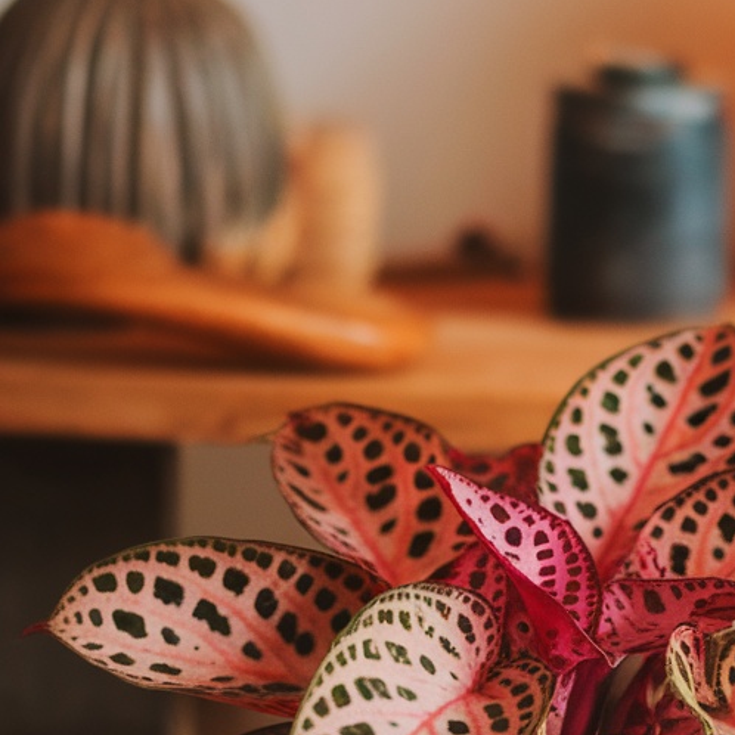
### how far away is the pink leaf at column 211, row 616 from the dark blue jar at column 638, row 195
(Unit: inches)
27.2 inches

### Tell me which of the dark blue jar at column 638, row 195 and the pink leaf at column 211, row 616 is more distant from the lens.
the dark blue jar

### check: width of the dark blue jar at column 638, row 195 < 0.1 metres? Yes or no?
yes

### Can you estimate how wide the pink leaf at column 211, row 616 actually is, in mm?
42 millimetres

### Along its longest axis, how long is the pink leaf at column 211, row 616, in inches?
3.4 inches

